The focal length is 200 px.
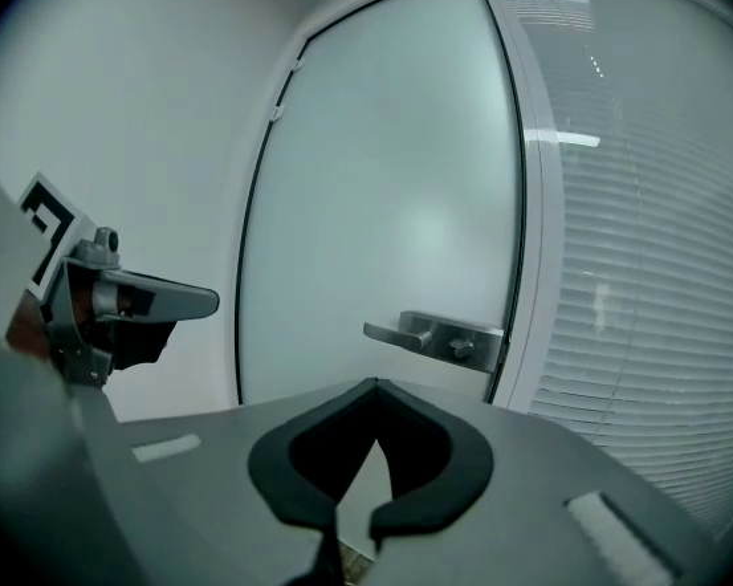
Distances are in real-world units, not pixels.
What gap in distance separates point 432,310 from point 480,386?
0.455ft

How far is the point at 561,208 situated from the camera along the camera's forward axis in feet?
0.583

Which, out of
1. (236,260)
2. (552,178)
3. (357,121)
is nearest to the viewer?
(552,178)

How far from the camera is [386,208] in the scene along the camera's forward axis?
35.4cm

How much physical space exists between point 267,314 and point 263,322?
0.130 ft

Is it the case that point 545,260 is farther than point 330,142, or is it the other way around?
point 330,142

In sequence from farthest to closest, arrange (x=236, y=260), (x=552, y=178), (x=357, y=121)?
1. (x=236, y=260)
2. (x=357, y=121)
3. (x=552, y=178)

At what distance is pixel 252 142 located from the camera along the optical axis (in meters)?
0.662

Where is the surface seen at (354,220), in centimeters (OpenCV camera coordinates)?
(-2.6, -14.9, 39.8)

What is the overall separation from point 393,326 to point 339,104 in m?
0.610

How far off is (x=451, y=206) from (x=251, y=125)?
936 millimetres

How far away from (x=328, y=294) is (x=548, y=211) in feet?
1.391

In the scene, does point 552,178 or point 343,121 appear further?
point 343,121

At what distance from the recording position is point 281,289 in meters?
0.556

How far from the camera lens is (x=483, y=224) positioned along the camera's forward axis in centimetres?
25.6

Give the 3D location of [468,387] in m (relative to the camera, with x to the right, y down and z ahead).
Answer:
(0.153, 0.146, 0.267)

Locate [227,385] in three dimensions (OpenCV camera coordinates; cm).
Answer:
(-63.5, 41.9, 77.5)

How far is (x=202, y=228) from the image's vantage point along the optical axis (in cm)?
64.3

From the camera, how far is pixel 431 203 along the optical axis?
304 mm

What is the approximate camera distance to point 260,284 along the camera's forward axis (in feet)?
2.080

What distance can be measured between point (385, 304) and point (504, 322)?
0.199m

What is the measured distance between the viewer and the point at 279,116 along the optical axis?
2.060 feet

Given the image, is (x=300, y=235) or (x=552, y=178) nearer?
(x=552, y=178)
